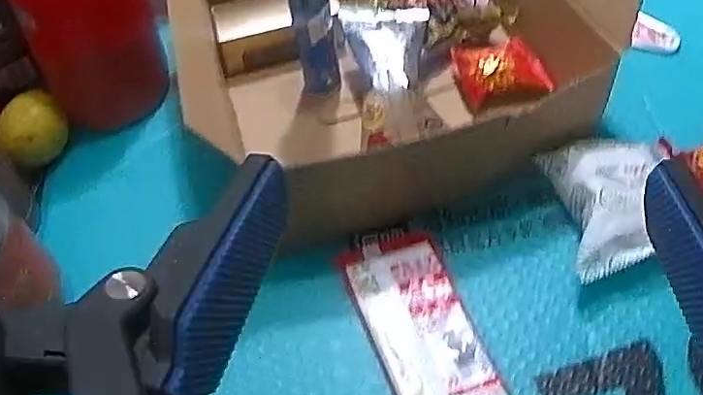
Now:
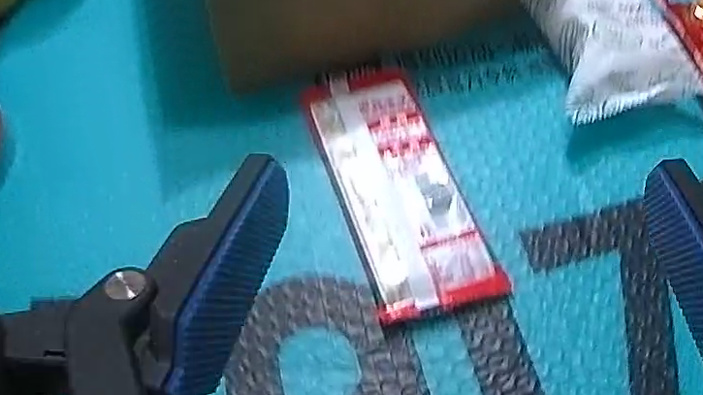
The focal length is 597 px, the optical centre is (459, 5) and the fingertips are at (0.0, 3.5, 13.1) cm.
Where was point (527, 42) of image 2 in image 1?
[541, 197]
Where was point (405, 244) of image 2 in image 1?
[436, 392]
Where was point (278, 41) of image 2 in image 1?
[315, 209]
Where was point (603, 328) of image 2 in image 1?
out of view
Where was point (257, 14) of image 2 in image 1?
[294, 190]
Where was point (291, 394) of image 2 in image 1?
out of view
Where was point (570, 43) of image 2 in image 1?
[580, 203]
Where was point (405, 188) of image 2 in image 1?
[434, 344]
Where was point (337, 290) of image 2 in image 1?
out of view
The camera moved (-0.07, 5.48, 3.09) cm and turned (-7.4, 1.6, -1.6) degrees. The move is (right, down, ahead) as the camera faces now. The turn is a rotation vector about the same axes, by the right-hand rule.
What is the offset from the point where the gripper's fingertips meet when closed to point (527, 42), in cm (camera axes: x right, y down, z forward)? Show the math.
Match in image 1: (541, 197)
Lens distortion: too large to triangulate
Estimated depth: about 35.5 cm
Right of the camera = (x - centre x) * depth / focal length = (527 - 459) * 35.5 / 597 = 4.0 cm
Down from the camera = (y - centre y) * depth / focal length = (42 - 5) * 35.5 / 597 = 2.2 cm
From the fingertips = (right, down, depth) - fingertips = (4.0, 2.2, 35.5) - (0.0, 3.5, 13.1) = (4.0, -1.3, 22.4) cm
Between the fingers? no
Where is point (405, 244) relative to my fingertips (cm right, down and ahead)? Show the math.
Match in image 1: (436, 392)
Lens distortion: too large to triangulate
Estimated depth: about 24.4 cm
Right of the camera: about -2.3 cm
Down from the camera: about 10.3 cm
From the fingertips = (right, down, depth) - fingertips = (-2.3, 10.3, 24.4) - (0.0, 3.5, 13.1) = (-2.3, 6.8, 11.3) cm
Between the fingers? no
